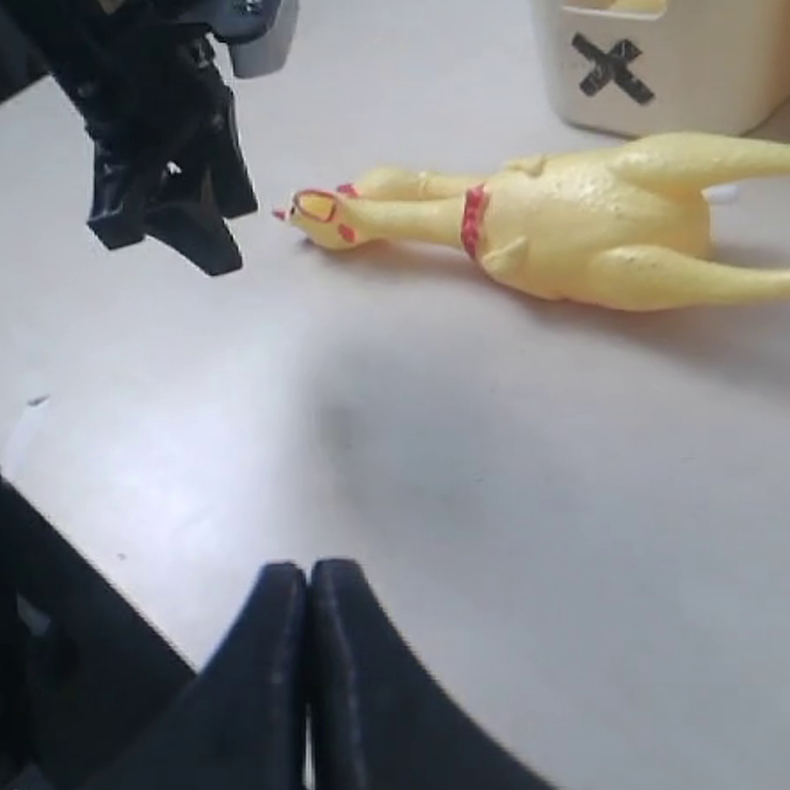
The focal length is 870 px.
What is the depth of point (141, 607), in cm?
44.5
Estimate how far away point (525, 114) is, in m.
0.660
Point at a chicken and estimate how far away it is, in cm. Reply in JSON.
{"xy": [605, 226], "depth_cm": 44.6}
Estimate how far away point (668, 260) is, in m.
0.429
